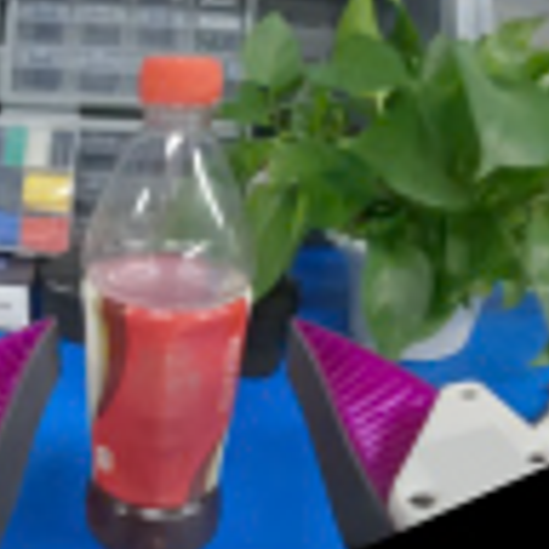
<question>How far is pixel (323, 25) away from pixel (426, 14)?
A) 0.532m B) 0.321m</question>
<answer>B)</answer>
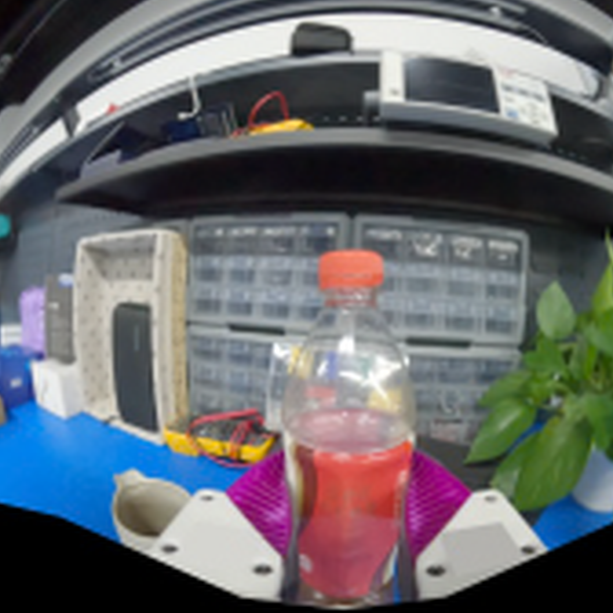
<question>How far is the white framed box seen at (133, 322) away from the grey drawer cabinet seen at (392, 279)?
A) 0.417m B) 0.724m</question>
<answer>A)</answer>
